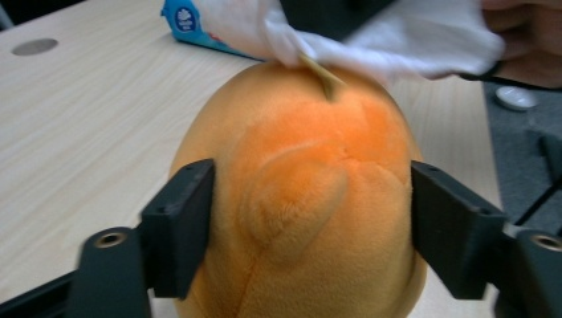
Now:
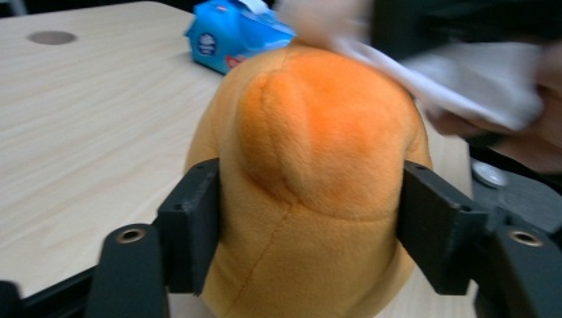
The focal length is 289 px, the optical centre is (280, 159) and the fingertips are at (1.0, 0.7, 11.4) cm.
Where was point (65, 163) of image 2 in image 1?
[70, 167]
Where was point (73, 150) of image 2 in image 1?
[75, 153]
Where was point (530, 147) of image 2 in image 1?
[537, 65]
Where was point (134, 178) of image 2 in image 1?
[137, 169]
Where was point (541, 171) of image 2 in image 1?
[555, 87]
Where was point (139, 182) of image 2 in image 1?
[142, 172]
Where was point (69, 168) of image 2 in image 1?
[74, 171]
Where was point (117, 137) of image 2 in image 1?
[114, 132]
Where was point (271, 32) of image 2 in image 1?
out of view
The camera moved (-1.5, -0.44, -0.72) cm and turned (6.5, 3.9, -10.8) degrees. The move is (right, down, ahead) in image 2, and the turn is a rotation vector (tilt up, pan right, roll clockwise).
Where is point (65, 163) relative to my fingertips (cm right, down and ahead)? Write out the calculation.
In image 1: (70, 167)
Lens distortion: small
With the camera's turn undone = (70, 167) rotated by (-6.5, -3.9, 10.8) degrees = (37, 157)
Shift in x = 37 − 65 = -28 px
Pixels from centre = 37 − 280 = -243 px
Depth = (focal length × move right − pixels from centre × move ahead) / shift = (289 × (-1.5) − (-243) × (-0.72)) / (-28) = (-433.5 − 174.96) / (-28) = -608.46 / (-28) = 21.7 cm
Right of the camera ≈ -16.3 cm
Down from the camera ≈ 0.3 cm
Offset = (right, down, depth) − fingertips = (-16.3, 0.3, 21.7) − (1.0, 0.7, 11.4) = (-17.3, -0.4, 10.3) cm
If I closed now, would that point be between the fingertips? no
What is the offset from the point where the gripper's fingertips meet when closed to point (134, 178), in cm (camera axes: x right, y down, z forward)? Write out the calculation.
In image 1: (137, 169)
Lens distortion: small
With the camera's turn undone = (137, 169) rotated by (-6.5, -3.9, 10.8) degrees = (108, 173)
Shift in x = 108 − 134 = -26 px
Pixels from centre = 108 − 280 = -172 px
Depth = (focal length × move right − pixels from centre × move ahead) / shift = (289 × (-1.5) − (-172) × (-0.72)) / (-26) = (-433.5 − 123.84) / (-26) = -557.34 / (-26) = 21.4 cm
Right of the camera = (x − centre x) × depth / focal length = (134 − 280) × 21.4 / 289 = -10.8 cm
Down from the camera = (y − centre y) × depth / focal length = (178 − 159) × 21.4 / 289 = 1.4 cm
Offset = (right, down, depth) − fingertips = (-10.8, 1.4, 21.4) − (1.0, 0.7, 11.4) = (-11.8, 0.7, 10.0) cm
If I closed now, would that point be between the fingertips? no
